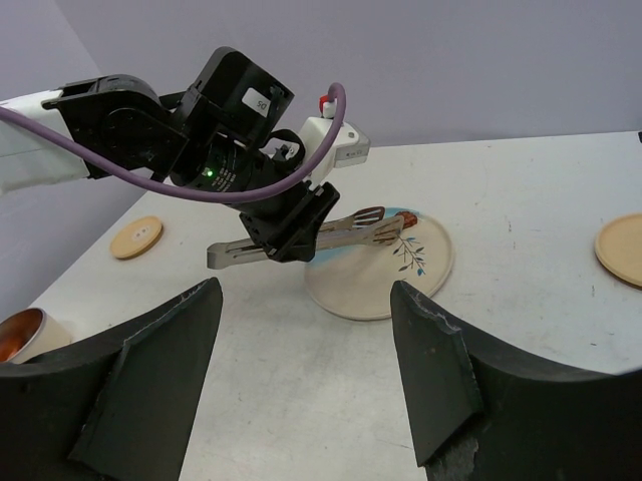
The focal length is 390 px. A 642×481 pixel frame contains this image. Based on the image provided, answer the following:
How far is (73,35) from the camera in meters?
0.852

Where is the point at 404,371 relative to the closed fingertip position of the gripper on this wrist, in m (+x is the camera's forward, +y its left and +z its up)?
(-0.022, -0.033, -0.024)

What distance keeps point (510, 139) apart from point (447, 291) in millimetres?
349

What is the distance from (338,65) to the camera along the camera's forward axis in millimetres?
705

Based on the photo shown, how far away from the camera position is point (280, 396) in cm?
44.6

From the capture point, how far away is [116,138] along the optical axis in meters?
0.283

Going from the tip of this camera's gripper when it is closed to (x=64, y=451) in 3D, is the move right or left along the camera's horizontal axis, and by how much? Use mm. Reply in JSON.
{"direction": "left", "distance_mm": 36}

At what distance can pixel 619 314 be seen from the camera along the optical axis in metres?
0.395

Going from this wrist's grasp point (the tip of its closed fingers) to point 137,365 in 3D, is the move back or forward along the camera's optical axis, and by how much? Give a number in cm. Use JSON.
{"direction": "back", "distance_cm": 6.5}

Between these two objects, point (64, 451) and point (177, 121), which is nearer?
point (64, 451)

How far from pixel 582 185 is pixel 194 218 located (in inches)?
26.59

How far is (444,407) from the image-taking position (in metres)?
0.087

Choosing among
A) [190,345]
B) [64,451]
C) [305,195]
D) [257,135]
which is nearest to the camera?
[64,451]

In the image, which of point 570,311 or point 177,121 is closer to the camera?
point 177,121

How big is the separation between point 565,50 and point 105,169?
2.048ft

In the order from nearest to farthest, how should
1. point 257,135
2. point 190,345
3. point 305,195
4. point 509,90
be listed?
point 190,345 → point 257,135 → point 305,195 → point 509,90

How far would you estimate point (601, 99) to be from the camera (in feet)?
1.928

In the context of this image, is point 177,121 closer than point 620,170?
Yes

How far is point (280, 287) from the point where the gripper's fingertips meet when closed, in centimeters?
43.5

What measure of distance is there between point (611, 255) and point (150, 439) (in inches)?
19.93

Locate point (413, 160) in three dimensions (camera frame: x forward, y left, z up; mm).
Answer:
(715, -168, 156)

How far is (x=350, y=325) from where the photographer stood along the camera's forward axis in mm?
489

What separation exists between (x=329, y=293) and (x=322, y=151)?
24.8 centimetres

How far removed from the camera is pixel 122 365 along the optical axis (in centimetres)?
7.8

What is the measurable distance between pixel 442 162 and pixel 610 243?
298 millimetres

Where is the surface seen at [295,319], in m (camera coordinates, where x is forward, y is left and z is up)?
(0.524, 0.034, -0.097)

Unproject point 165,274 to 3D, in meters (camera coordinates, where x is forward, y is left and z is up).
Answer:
(0.692, 0.276, -0.049)
